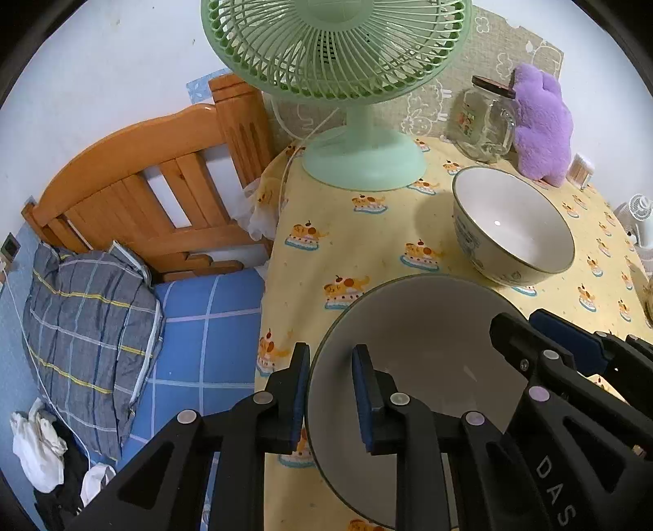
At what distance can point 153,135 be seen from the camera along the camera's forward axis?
1.006ft

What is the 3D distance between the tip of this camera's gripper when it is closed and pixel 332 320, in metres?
0.06

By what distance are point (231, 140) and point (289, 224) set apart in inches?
9.12

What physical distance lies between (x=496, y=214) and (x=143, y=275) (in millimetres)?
772

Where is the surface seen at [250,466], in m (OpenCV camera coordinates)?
(-0.019, 0.045, 0.048)

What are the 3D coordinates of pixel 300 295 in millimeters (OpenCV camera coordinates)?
(-23, 9, 201)

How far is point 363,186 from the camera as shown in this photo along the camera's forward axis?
0.899ft

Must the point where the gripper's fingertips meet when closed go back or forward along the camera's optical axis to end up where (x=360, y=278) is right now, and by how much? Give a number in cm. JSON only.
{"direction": "forward", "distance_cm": 7.7}

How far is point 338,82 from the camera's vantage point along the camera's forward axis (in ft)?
0.50

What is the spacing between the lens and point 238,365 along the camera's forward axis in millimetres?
457

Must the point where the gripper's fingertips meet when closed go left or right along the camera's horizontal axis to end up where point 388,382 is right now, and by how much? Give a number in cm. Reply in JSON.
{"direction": "right", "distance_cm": 2.2}

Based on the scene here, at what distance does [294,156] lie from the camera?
1.112 ft

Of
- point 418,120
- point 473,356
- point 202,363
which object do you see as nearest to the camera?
point 473,356

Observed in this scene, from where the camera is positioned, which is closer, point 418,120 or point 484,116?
point 484,116

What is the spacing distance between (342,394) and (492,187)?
8.94 inches

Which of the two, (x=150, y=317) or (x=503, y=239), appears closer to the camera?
(x=503, y=239)

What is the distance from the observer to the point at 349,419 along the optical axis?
0.11 m

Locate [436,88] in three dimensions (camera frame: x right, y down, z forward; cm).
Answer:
(17.7, -32.4, 29.1)

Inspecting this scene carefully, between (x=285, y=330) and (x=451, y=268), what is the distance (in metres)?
0.15

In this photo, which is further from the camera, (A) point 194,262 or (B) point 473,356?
(A) point 194,262

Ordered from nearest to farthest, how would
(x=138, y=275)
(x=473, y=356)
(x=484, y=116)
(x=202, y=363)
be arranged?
(x=473, y=356) < (x=484, y=116) < (x=202, y=363) < (x=138, y=275)

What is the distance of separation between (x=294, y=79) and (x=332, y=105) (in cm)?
5.0

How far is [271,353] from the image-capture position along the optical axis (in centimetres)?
18.0

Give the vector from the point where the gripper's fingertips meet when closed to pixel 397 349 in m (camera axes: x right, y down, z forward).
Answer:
(0.037, 0.000, -0.002)

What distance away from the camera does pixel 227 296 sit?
1.786ft

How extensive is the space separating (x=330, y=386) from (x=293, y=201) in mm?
220

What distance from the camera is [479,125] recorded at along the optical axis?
0.27 metres
